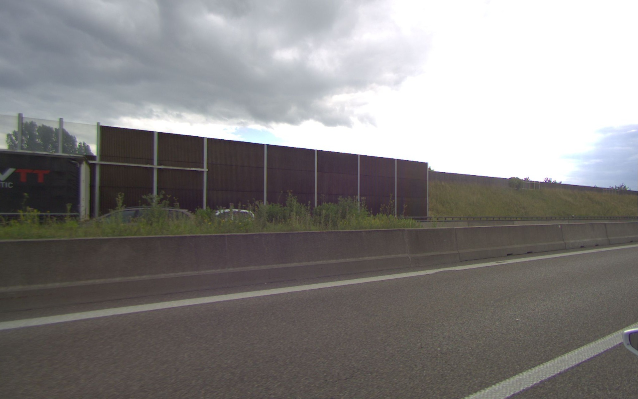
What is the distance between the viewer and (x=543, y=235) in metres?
11.7

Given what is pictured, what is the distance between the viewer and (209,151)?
85.0 ft

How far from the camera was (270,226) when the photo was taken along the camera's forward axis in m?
7.81

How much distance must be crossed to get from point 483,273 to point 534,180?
7754 centimetres

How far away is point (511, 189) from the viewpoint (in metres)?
64.2

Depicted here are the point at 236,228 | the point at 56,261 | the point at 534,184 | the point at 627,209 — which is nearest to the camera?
the point at 56,261

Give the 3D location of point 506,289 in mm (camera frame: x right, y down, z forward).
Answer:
(3384, 1541, 5996)

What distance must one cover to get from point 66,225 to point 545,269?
1069 centimetres

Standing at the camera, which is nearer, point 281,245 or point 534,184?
point 281,245

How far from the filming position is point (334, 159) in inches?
1255

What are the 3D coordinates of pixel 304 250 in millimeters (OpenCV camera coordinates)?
(-355, 962, 6740)

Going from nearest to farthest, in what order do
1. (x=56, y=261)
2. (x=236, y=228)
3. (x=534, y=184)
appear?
(x=56, y=261) < (x=236, y=228) < (x=534, y=184)

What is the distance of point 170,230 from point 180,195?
2001 centimetres

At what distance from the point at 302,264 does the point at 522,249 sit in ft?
26.6

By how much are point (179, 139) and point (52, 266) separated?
72.3 feet

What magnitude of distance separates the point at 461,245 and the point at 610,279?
3.19m

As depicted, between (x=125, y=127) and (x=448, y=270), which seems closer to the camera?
(x=448, y=270)

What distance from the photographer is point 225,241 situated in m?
5.94

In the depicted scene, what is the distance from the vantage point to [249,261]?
6.07m

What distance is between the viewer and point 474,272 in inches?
294

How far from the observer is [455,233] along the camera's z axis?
9.19 metres

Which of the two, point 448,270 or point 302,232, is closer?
point 302,232

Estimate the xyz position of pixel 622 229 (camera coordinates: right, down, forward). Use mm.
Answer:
(14009, 1253, 15226)
